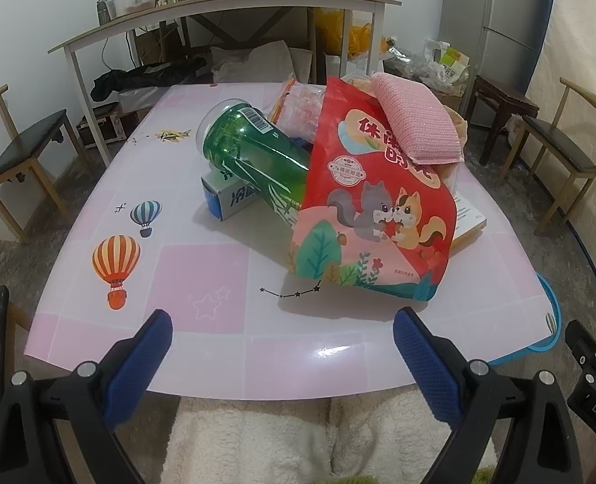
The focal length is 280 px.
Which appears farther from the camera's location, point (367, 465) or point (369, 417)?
point (369, 417)

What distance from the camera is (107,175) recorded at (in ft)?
1.113

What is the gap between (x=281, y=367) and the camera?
19.3 cm

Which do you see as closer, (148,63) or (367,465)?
(367,465)

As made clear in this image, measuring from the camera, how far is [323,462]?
0.190 metres

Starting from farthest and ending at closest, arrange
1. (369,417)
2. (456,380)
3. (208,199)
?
(208,199) > (369,417) > (456,380)

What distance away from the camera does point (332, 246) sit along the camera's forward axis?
7.65 inches

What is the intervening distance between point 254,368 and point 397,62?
185.6 cm

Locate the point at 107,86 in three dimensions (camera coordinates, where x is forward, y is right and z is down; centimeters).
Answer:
(81.7, -78.8, -65.1)

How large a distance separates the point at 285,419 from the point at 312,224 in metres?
0.160

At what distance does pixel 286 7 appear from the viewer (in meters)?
1.220

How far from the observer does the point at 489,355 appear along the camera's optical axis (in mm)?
192

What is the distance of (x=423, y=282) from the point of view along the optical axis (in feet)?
0.667

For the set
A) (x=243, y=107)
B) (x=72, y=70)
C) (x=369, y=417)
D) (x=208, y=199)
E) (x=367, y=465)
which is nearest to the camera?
(x=367, y=465)

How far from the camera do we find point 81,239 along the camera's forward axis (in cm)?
25.8

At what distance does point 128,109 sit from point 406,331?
4.124ft

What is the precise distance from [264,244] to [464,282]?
0.675ft

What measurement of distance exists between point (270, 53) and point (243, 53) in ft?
0.467

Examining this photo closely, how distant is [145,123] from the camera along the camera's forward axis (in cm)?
45.7

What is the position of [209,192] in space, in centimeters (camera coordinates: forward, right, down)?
(26.1, -8.7, -4.9)

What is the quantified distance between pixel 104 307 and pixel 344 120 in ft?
0.903

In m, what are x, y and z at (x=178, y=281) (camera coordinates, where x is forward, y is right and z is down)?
(0.235, -0.108, 0.036)

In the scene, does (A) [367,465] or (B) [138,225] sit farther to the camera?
(B) [138,225]
